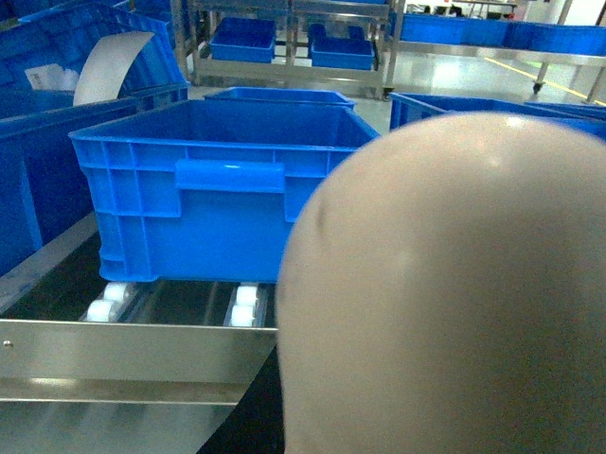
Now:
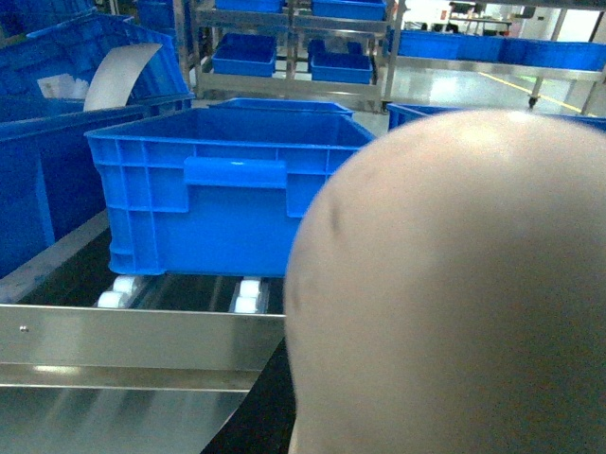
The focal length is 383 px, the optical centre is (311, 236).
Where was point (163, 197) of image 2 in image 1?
[154, 201]
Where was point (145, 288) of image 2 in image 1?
[137, 294]
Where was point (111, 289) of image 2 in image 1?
[101, 297]
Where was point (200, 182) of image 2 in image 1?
[192, 186]
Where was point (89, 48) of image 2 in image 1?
[78, 37]
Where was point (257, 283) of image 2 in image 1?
[254, 289]
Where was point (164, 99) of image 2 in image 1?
[158, 90]
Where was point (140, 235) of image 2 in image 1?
[131, 241]
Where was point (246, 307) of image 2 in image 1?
[243, 316]
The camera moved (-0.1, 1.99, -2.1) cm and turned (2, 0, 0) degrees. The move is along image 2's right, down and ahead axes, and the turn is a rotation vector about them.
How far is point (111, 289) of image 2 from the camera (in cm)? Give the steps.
Same point in image 1: (101, 297)
Lens distortion: small
Corrected for the turn = (101, 297) rotated by (-2, 0, 0) degrees = (100, 311)
Shift in y = 311 − 289 = 22 px
Pixels from centre = 311 − 236 = 75 px
Depth = (focal length × move down − pixels from centre × move ahead) ÷ shift = (383 × 1.99 − 75 × (-2.1)) ÷ 22 = (762.17 − (-157.5)) ÷ 22 = 919.67 ÷ 22 = 41.8 cm
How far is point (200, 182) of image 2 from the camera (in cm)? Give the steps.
Same point in image 1: (192, 186)
Lens distortion: small
Corrected for the turn = (192, 186) rotated by (-2, 0, 0) degrees = (192, 200)
Shift in y = 200 − 182 = 18 px
Pixels from centre = 200 − 236 = -36 px
Depth = (focal length × move down − pixels from centre × move ahead) ÷ shift = (383 × 1.99 − (-36) × (-2.1)) ÷ 18 = (762.17 − 75.6) ÷ 18 = 686.57 ÷ 18 = 38.1 cm
